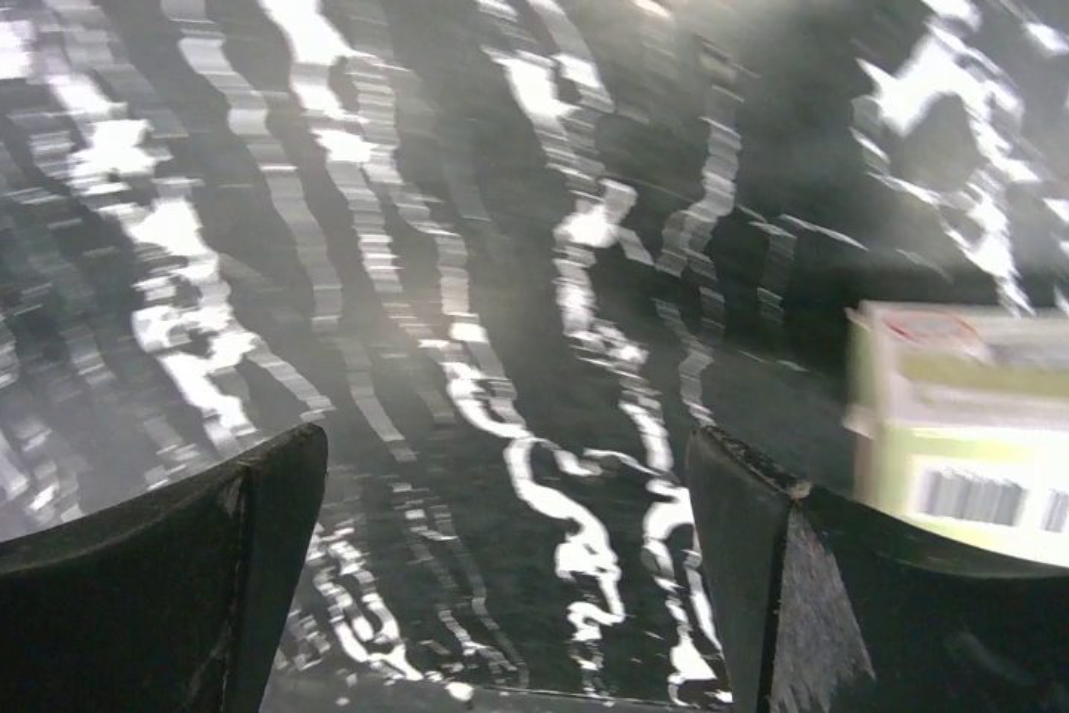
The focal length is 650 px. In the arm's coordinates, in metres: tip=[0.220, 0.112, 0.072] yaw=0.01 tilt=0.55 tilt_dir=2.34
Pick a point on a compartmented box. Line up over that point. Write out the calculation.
Compartmented box: pixel (1005, 416)
Spot straight below the gripper: (585, 335)
Error right in the image ≈ 0.097 m
Error up in the image ≈ 0.021 m (measured in the arm's xy plane; from this camera angle, the point appears below the landing spot)
Image right, in the arm's axes = (cos(yaw), sin(yaw)) = (cos(0.01), sin(0.01)) = (1.000, 0.010)
Image up, in the arm's axes = (-sin(yaw), cos(yaw)) = (-0.010, 1.000)
Move = error right * image right + error up * image up = 0.097 * (1.000, 0.010) + 0.021 * (-0.010, 1.000) = (0.097, 0.022) m
New position = tip + move = (0.220, 0.112) + (0.097, 0.022) = (0.317, 0.134) m
Length of the move = sqrt(0.097^2 + 0.022^2) = 0.099 m
Lined up to begin with (within 0.02 m)? 0.099 >= 0.02, so no
